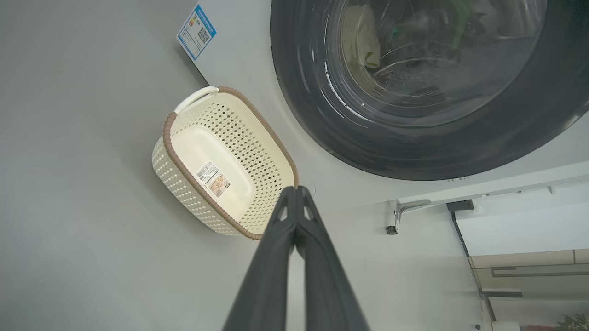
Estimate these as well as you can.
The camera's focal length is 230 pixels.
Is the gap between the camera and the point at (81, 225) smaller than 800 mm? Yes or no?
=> Yes
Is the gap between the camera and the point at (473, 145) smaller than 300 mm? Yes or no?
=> No
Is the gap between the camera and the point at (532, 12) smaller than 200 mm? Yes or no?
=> No
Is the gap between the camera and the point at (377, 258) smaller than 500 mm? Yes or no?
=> No
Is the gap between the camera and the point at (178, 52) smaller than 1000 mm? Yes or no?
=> Yes
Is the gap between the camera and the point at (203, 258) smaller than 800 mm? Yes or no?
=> Yes
